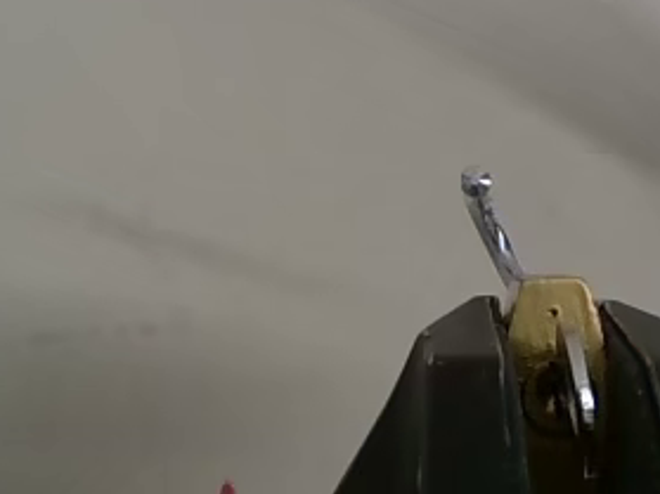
Give me the depth of the brass padlock located at <550, 377>. Round it.
Approximately 0.09 metres.
The spot at pixel <628, 492> — depth? Round it.
I'd say 0.07 metres.
Please tell me the depth of the spot at pixel <512, 469> as seen from the camera. Round it.
Its depth is about 0.07 metres.
